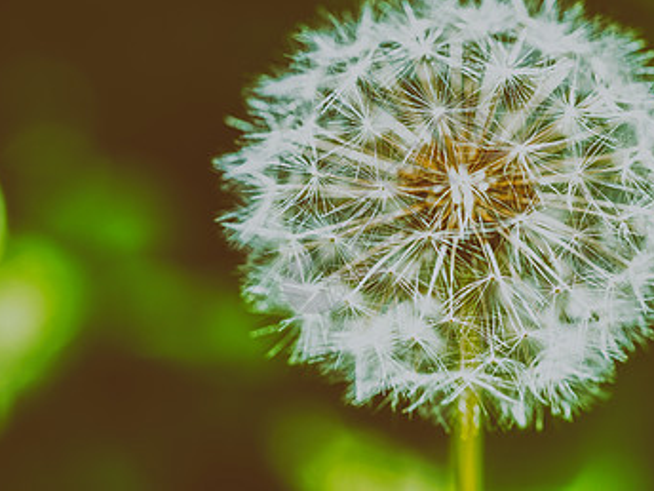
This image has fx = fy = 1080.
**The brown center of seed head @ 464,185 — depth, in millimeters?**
99 millimeters

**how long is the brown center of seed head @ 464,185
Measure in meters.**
0.013 meters

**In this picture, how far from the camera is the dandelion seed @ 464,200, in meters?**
0.099 meters

